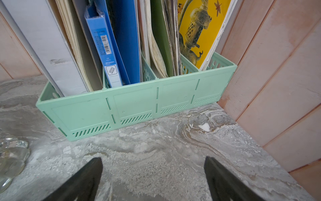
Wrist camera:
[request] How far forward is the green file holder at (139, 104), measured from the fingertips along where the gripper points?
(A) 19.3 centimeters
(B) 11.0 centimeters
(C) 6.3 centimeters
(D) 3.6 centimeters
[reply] B
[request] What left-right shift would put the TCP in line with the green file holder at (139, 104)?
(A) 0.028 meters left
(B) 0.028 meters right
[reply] A
